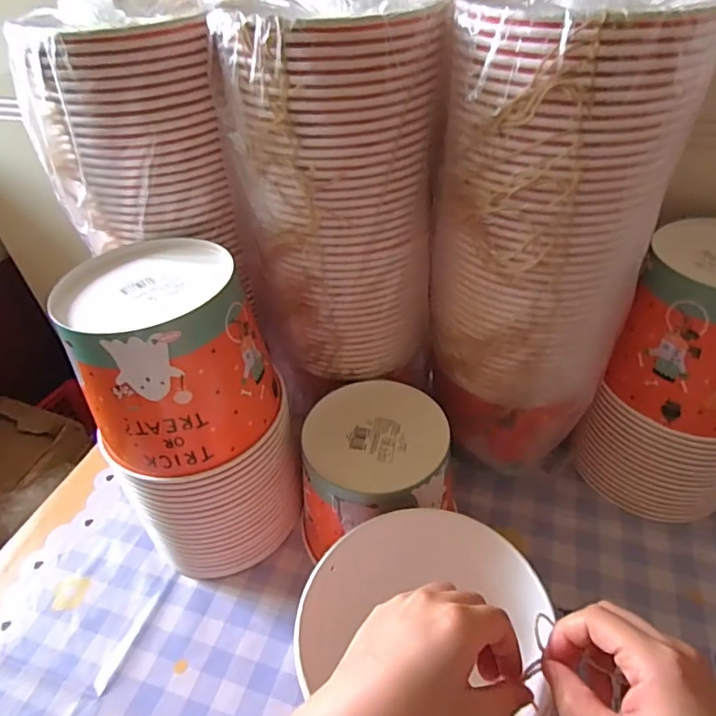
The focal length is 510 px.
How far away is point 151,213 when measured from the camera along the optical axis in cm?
42.5

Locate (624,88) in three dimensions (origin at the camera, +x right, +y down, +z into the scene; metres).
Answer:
(0.155, -0.157, 0.293)

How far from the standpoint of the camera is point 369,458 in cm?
44.1

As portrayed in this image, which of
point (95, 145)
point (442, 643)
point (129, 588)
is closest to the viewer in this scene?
point (442, 643)

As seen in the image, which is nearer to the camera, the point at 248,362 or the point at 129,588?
the point at 248,362

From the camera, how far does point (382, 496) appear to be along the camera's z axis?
1.351 feet

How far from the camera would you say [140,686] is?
431 mm

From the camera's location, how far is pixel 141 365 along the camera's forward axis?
34.9 cm

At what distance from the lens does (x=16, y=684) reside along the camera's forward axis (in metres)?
0.44

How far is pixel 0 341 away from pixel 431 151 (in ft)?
3.09

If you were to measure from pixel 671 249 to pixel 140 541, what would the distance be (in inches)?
22.63

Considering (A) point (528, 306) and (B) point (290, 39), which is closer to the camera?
(B) point (290, 39)

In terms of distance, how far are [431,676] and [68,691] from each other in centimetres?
35.2

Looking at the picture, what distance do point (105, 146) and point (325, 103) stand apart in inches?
6.97

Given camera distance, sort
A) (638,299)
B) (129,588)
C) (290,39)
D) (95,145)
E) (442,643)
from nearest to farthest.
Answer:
(442,643)
(290,39)
(95,145)
(638,299)
(129,588)

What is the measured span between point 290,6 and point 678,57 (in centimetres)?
27.9

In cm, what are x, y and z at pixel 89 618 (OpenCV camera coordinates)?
(-24.8, 24.0, 47.7)

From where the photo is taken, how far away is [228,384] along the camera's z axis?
386mm

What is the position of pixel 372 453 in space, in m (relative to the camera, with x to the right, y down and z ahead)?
(0.013, 0.083, 0.445)

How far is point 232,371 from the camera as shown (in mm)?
385

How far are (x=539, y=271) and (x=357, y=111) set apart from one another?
171 millimetres

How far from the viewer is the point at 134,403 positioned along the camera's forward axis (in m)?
0.36

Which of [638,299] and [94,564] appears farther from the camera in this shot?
[94,564]
